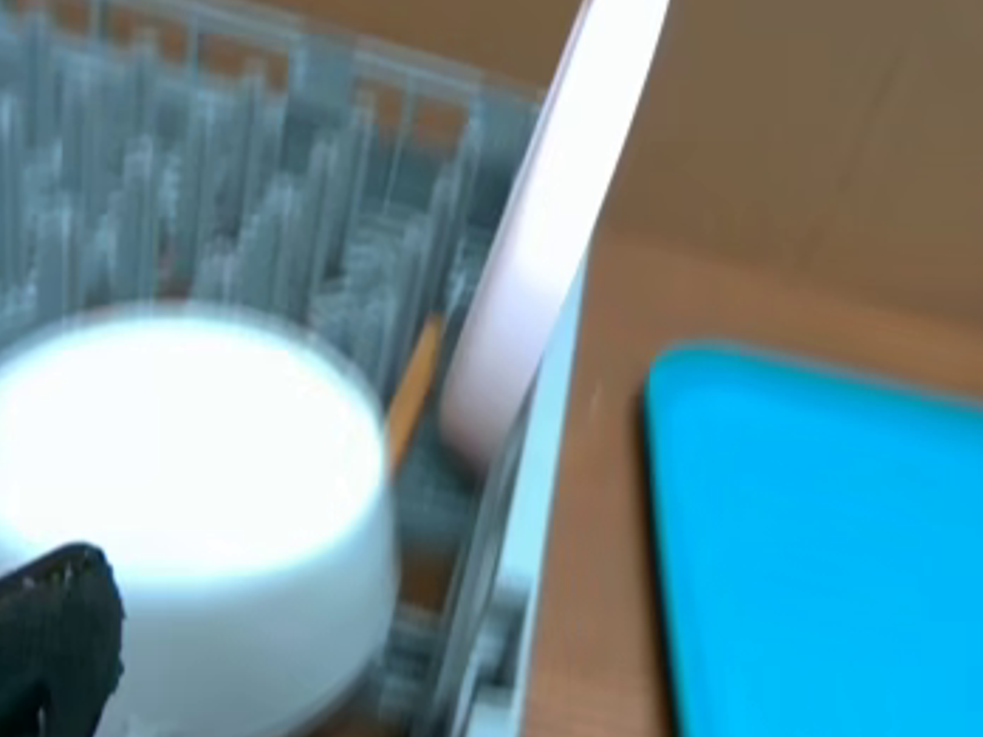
the white bowl at <168, 436> sideways distance from gripper (centimeters): 9.0 to the left
forward end effector travel left to the white bowl at <168, 436> (centimeters): 10.1
